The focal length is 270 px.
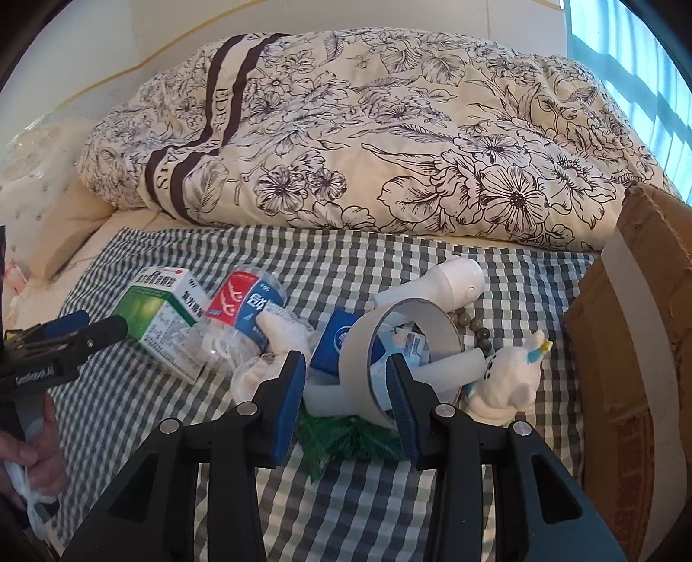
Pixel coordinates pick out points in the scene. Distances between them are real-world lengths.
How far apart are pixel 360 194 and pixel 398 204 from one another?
4.3cm

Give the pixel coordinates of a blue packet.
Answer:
(338, 340)

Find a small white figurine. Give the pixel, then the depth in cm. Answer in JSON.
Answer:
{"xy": [506, 381], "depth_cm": 12.7}

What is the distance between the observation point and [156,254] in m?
0.340

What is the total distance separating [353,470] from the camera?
15.2 cm

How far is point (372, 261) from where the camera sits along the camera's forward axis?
27.4cm

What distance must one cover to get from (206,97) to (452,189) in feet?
2.046

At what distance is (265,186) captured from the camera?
30.4cm

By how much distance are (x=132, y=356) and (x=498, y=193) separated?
452mm

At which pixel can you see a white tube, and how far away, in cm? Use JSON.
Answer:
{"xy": [450, 285], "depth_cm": 20.6}

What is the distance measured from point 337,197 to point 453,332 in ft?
0.637

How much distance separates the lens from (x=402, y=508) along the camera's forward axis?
0.129m

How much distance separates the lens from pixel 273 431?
0.071m

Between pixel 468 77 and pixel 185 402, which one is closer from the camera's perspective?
pixel 185 402

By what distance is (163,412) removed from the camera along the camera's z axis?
0.187m

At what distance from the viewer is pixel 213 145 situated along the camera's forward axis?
46.4 centimetres

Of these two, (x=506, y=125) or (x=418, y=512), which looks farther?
(x=506, y=125)

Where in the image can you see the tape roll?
[381,342]

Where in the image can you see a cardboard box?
[627, 337]

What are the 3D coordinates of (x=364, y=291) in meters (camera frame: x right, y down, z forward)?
(0.018, 0.001, 0.256)

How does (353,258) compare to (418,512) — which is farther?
(353,258)

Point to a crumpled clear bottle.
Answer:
(242, 311)

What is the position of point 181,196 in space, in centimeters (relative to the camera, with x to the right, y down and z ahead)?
(-25.6, -14.6, 34.0)
